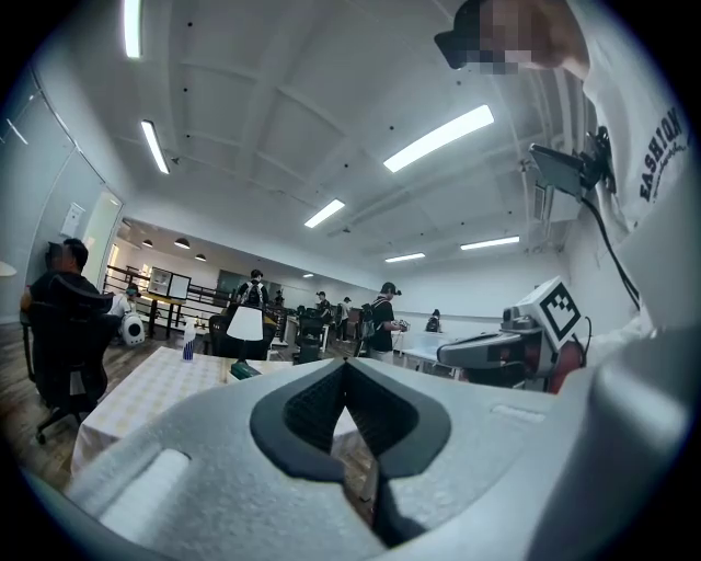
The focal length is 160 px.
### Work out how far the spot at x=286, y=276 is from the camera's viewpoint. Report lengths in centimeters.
About 580 cm.

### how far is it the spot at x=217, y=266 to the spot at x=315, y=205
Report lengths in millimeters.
Approximately 4564 mm.

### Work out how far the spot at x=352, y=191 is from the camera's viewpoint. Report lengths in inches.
Estimated at 128 in.

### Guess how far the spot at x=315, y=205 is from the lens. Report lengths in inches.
The spot at x=315, y=205 sits about 154 in away.

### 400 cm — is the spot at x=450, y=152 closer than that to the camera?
Yes.

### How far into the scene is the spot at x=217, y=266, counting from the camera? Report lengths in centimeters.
That's 533 cm.

